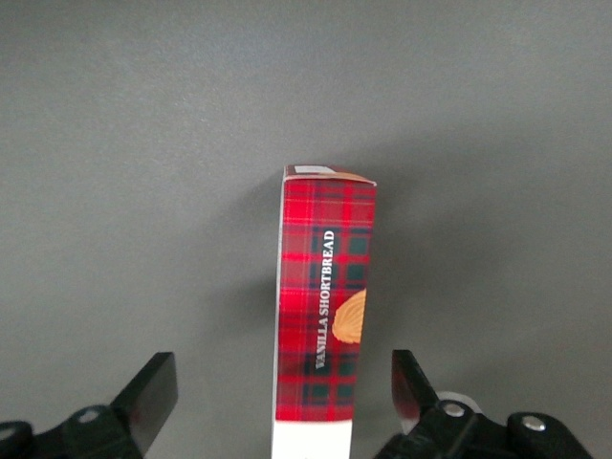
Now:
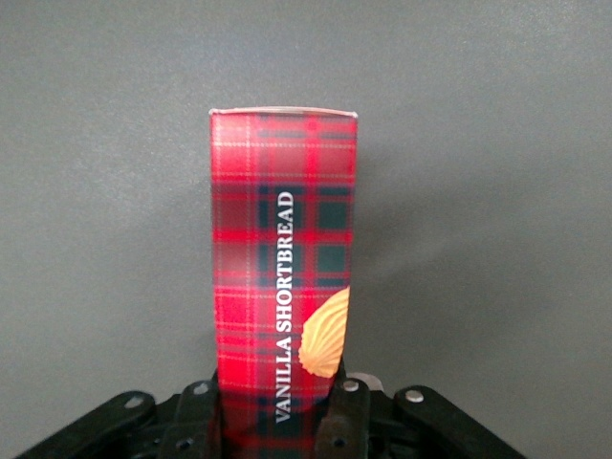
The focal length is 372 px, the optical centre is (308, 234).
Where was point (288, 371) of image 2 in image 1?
[324, 337]
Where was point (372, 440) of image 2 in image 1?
on the gripper
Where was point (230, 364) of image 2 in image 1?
[288, 334]
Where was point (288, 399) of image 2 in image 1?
[324, 354]
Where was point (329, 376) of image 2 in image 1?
[351, 342]
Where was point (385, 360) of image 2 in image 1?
[383, 330]
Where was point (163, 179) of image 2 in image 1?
[211, 191]
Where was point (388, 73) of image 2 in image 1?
[390, 107]
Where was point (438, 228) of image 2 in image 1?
[427, 229]
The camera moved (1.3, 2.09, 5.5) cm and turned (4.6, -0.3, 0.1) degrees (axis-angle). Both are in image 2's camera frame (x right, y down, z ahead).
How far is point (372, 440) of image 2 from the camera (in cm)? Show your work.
Same point in image 1: it moves with the camera, so can't triangulate
Depth ~ 10.5 cm
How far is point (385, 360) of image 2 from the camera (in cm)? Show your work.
Same point in image 1: (383, 330)
Lens distortion: small
Corrected for the turn = (383, 330) rotated by (-4.6, 0.3, -0.1) degrees = (387, 363)
Disparity in y = 363 - 360 = 3 px, too small to triangulate
Depth ~ 22.1 cm
